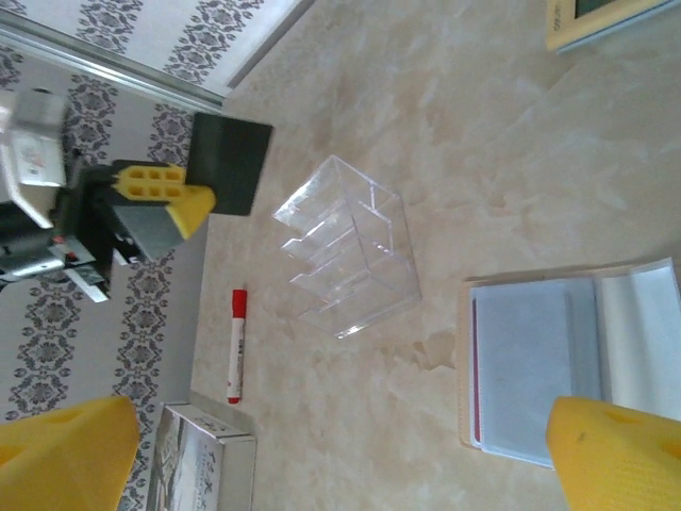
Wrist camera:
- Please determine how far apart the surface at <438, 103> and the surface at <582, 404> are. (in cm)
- They're about 29.0 centimetres apart.
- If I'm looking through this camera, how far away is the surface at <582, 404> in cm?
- 8.3 centimetres or so.
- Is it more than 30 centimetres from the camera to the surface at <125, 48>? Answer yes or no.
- yes
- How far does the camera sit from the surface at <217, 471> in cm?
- About 45.7 centimetres.
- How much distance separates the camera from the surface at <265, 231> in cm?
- About 54.6 centimetres.
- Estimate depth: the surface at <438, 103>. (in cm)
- Roughly 32.9 centimetres from the viewpoint.
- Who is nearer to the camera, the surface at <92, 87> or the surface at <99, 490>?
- The surface at <99, 490> is the nearer one.
